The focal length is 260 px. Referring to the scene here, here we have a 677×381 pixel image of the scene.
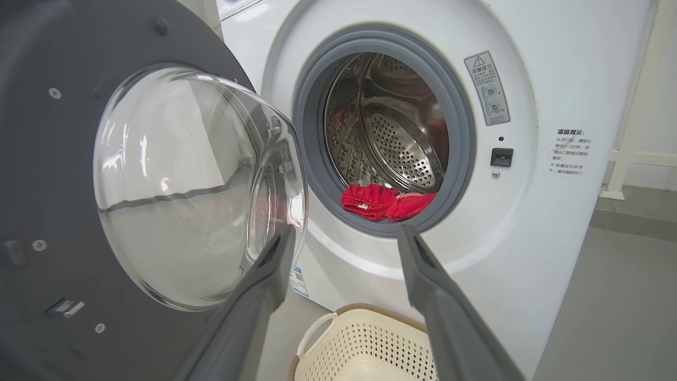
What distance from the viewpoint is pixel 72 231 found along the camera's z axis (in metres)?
0.171

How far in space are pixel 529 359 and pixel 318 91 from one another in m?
0.551

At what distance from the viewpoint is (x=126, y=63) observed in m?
0.218

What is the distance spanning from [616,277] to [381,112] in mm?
772

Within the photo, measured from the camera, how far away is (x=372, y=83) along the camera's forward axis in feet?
2.297

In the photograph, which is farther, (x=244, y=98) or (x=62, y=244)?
(x=244, y=98)

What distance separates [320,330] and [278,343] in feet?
0.632

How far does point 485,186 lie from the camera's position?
0.335 meters

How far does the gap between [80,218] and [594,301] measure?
94.1 cm

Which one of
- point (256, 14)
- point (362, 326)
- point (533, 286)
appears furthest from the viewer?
point (362, 326)

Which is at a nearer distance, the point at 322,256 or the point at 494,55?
the point at 494,55

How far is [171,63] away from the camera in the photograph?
26.6 cm

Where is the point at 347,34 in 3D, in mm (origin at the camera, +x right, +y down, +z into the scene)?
(14, -222, 364)

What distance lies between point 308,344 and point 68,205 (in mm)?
437

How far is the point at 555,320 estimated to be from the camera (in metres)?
0.329

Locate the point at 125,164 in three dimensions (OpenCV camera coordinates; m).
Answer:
(-0.176, -0.021, 0.207)

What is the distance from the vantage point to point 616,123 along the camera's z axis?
0.225 meters

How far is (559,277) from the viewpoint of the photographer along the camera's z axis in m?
0.304

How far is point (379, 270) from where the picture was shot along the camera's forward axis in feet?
1.637

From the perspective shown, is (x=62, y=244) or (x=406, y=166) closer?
(x=62, y=244)

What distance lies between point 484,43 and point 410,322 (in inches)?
17.95

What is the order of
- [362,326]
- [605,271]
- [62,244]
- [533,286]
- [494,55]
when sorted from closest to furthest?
1. [62,244]
2. [494,55]
3. [533,286]
4. [362,326]
5. [605,271]

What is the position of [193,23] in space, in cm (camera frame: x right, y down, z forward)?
(-17.5, -20.2, 30.3)
